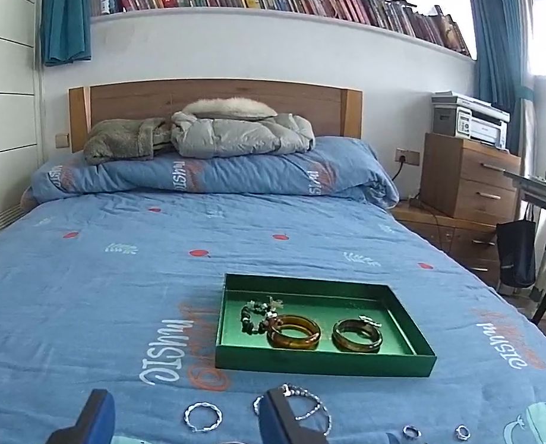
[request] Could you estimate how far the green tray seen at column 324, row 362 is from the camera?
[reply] ~43 centimetres.
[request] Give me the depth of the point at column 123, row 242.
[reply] ~84 centimetres.
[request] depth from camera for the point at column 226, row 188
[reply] ~144 centimetres.
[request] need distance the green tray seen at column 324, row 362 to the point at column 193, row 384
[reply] ~16 centimetres.
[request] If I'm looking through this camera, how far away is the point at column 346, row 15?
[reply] ~188 centimetres.
